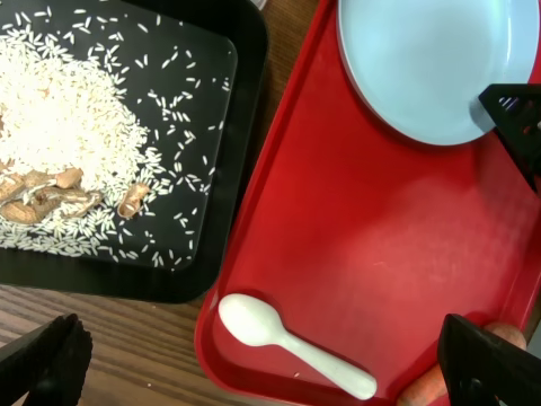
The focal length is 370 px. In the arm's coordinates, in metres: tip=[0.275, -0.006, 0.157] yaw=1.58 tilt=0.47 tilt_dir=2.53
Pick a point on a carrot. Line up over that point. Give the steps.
Carrot: at (427, 382)
Where the gripper would land: (195, 234)
Gap right in the image: about 0.195 m
Gap up in the image: about -0.135 m
Image right, in the arm's axes = (cos(yaw), sin(yaw)) = (cos(1.58), sin(1.58)) = (-0.009, 1.000)
Image up, in the arm's axes = (-sin(yaw), cos(yaw)) = (-1.000, -0.009)
Move = gap right * image right + gap up * image up = 0.195 * (-0.009, 1.000) + (-0.135) * (-1.000, -0.009) = (0.133, 0.196) m
Target = tip + move = (0.275, -0.006) + (0.133, 0.196) = (0.408, 0.190) m
Length of the move = sqrt(0.133^2 + 0.196^2) = 0.237 m
Lined up before moving (within 0.02 m)? 0.237 >= 0.02, so no
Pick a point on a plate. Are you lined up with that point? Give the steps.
Plate: at (429, 50)
Where the gripper would land: (195, 234)
Gap right in the image: about 0.185 m
Gap up in the image: about 0.142 m
Image right, in the arm's axes = (cos(yaw), sin(yaw)) = (cos(1.58), sin(1.58)) = (-0.009, 1.000)
Image up, in the arm's axes = (-sin(yaw), cos(yaw)) = (-1.000, -0.009)
Move = gap right * image right + gap up * image up = 0.185 * (-0.009, 1.000) + 0.142 * (-1.000, -0.009) = (-0.144, 0.184) m
Target = tip + move = (0.275, -0.006) + (-0.144, 0.184) = (0.131, 0.178) m
Length of the move = sqrt((-0.144)^2 + 0.184^2) = 0.234 m
Lined up (within 0.02 m)? 0.234 >= 0.02, so no
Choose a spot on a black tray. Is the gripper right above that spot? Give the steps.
Black tray: at (230, 17)
Where the gripper would land: (195, 234)
Gap right in the image: about 0.019 m
Gap up in the image: about 0.139 m
Image right, in the arm's axes = (cos(yaw), sin(yaw)) = (cos(1.58), sin(1.58)) = (-0.009, 1.000)
Image up, in the arm's axes = (-sin(yaw), cos(yaw)) = (-1.000, -0.009)
Move = gap right * image right + gap up * image up = 0.019 * (-0.009, 1.000) + 0.139 * (-1.000, -0.009) = (-0.139, 0.018) m
Target = tip + move = (0.275, -0.006) + (-0.139, 0.018) = (0.136, 0.012) m
Length of the move = sqrt((-0.139)^2 + 0.018^2) = 0.140 m
Lined up (within 0.02 m)? 0.140 >= 0.02, so no
